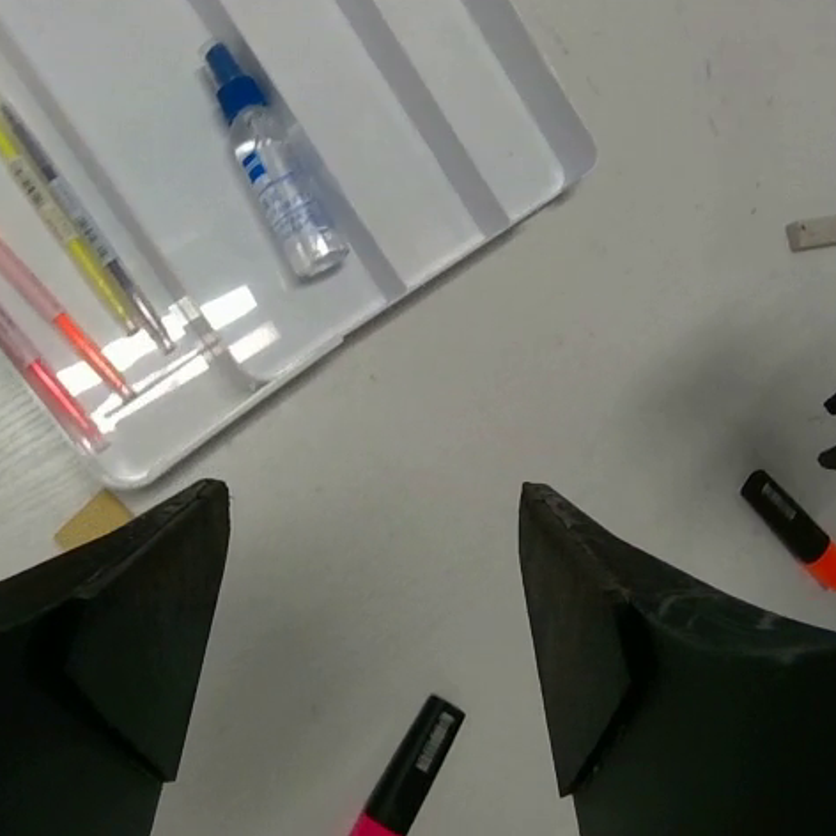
What is the longest measurement of the blue-capped bottle at (286, 192)?

~0.130 m

I'm about to grab the blue-capped bottle at (286, 192). How wide is it?

~0.028 m

Determine the distance from the beige eraser at (831, 231) to the tray at (418, 98).

~0.344 m

From the camera, how far is the beige eraser at (831, 231)?

~0.533 m

